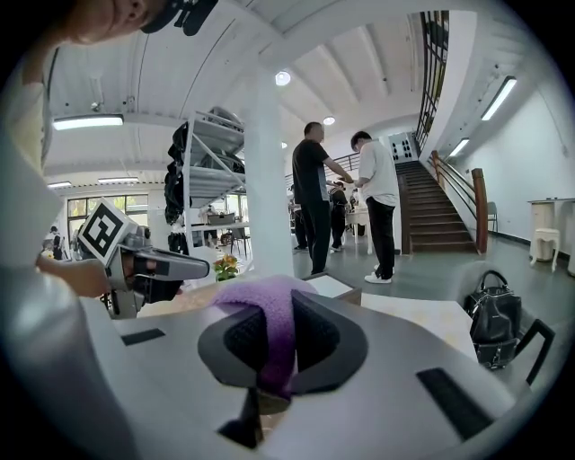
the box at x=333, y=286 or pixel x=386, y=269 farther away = pixel x=386, y=269
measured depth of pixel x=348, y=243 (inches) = 124.9
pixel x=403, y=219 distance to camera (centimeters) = 179.6
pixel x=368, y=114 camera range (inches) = 173.7
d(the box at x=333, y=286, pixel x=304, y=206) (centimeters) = 123.3
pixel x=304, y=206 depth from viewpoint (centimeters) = 146.6
